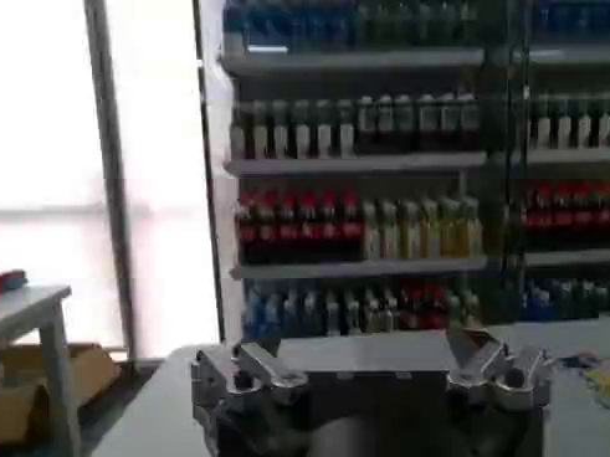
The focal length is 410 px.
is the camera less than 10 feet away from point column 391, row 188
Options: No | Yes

Yes

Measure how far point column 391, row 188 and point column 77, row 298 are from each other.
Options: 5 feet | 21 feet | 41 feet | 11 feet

5 feet

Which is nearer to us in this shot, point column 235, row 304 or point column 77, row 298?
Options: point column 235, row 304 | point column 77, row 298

point column 235, row 304

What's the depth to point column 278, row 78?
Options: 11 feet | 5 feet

5 feet

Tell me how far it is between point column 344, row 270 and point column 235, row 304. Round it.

2 feet.

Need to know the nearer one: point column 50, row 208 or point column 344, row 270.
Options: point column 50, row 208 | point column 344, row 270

point column 344, row 270

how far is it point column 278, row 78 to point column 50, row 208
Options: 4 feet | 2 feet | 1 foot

4 feet

